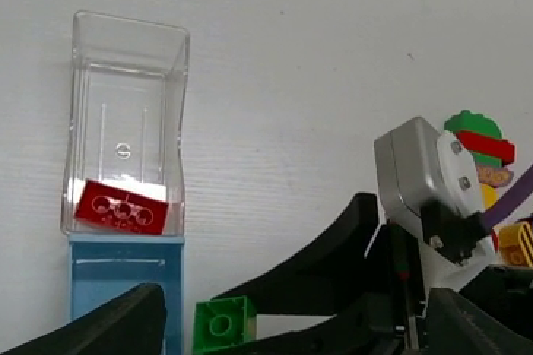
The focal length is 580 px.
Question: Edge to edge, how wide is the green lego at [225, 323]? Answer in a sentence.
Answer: Width-wise, the green lego at [225, 323] comes in at 3.5 cm.

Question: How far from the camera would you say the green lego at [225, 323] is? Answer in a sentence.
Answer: Judging by eye, the green lego at [225, 323] is 32.9 cm from the camera.

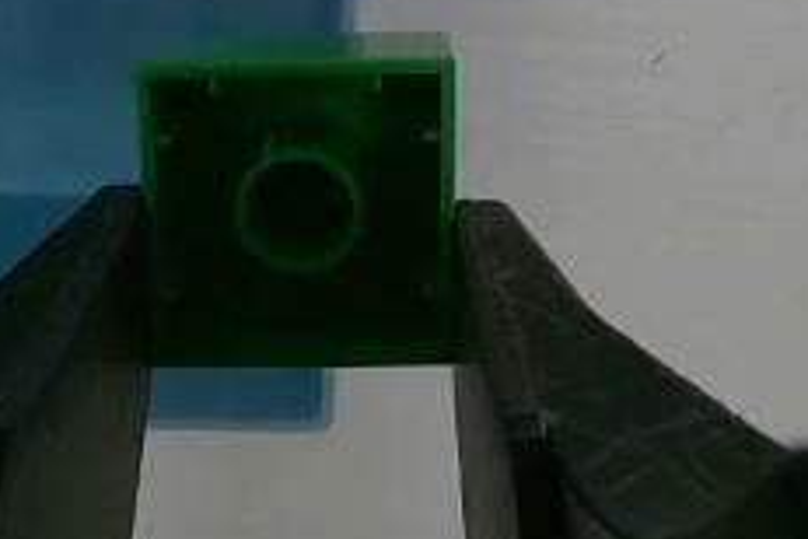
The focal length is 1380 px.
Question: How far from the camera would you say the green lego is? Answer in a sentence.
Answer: Judging by eye, the green lego is 14.3 cm from the camera.

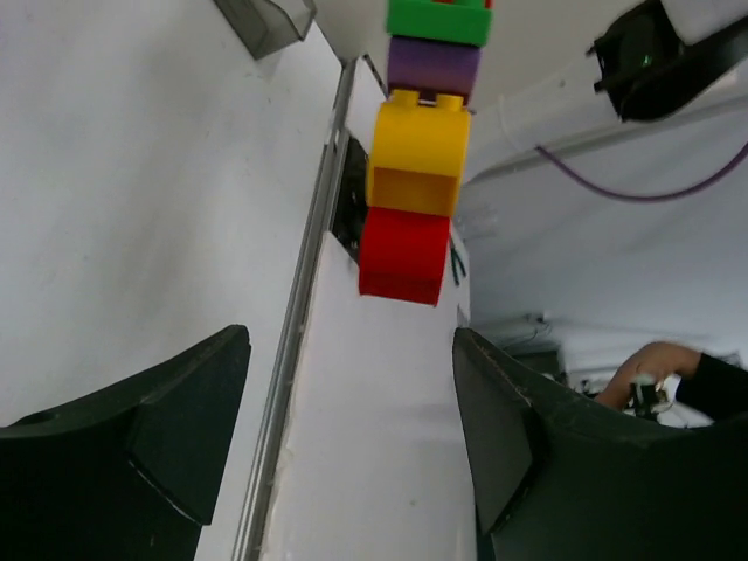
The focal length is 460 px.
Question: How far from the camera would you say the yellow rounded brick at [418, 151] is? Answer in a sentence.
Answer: Judging by eye, the yellow rounded brick at [418, 151] is 15.4 cm from the camera.

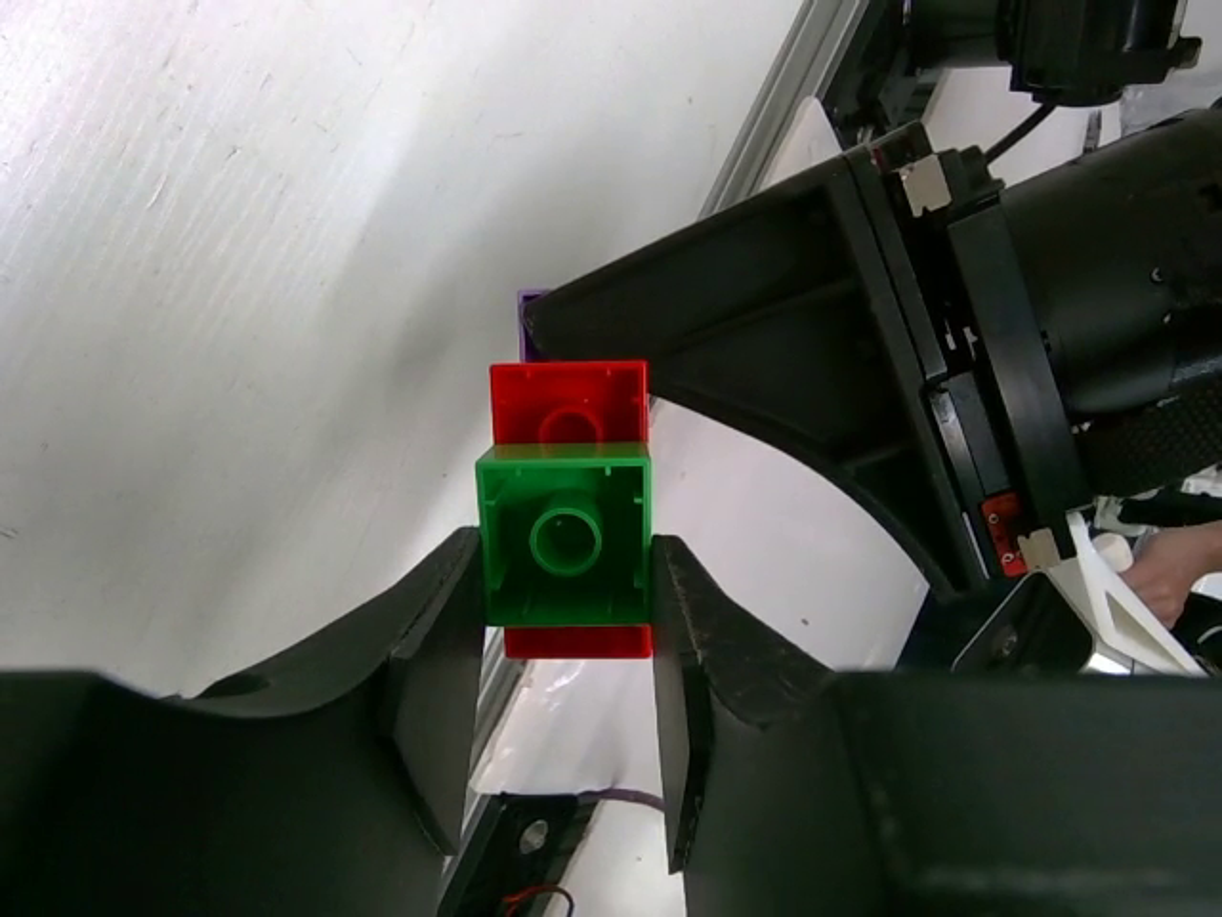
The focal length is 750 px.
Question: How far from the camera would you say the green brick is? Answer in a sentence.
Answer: Judging by eye, the green brick is 13.4 cm from the camera.

